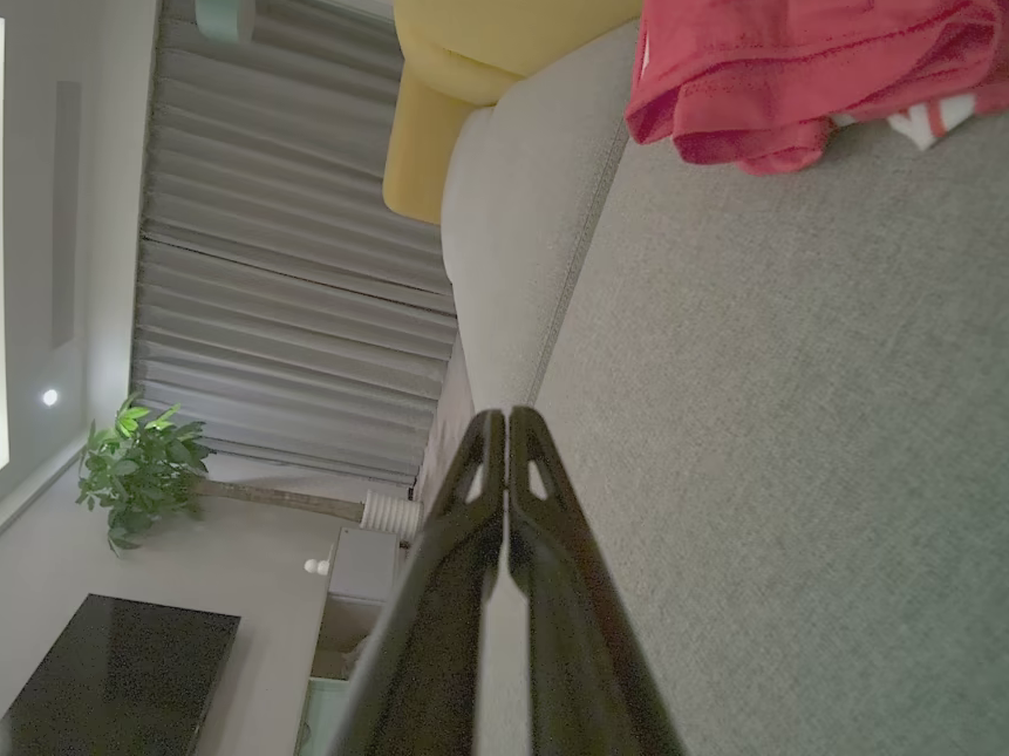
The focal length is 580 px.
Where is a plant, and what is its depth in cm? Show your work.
Pixel: (135, 469)
Edges: (89, 507), (202, 427)
Size in the image = √((202 − 89)² + (507 − 427)²) = 138 px
True size ≈ 71.8 cm
Distance = focal length × true size / size in the image = 580 × 71.8 / 138 = 301.8 cm
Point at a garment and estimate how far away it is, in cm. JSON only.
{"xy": [826, 28], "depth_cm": 15.3}
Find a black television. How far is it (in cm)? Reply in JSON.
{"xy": [114, 681], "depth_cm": 230.1}
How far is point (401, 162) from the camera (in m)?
2.802
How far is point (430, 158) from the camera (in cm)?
278.0
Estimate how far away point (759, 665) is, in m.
0.169
